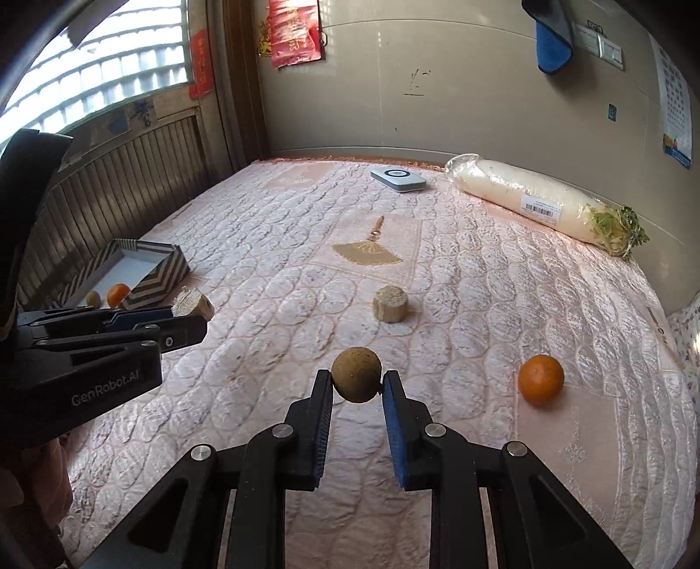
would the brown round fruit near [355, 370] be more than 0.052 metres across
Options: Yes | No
No
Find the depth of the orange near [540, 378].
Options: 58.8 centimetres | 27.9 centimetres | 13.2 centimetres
13.2 centimetres
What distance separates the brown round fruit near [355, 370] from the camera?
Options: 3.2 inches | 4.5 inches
4.5 inches
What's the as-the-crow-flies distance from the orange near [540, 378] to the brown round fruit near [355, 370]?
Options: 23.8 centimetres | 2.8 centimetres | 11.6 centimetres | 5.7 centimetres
11.6 centimetres
